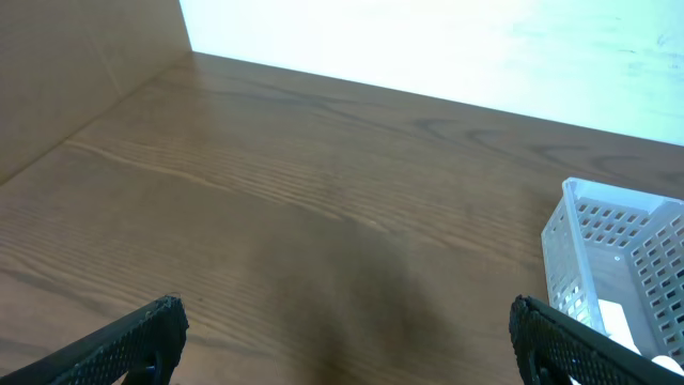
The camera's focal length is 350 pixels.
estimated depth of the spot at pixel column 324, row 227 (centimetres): 44.0
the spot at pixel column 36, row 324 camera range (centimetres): 34.0
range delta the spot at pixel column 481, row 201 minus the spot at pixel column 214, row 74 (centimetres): -21.1
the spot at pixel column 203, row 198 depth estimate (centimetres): 46.4
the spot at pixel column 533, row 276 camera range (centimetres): 40.4
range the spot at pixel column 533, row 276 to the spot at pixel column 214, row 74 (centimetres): 65.5
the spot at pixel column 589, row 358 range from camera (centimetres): 6.6
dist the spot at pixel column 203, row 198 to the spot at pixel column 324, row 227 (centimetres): 16.9
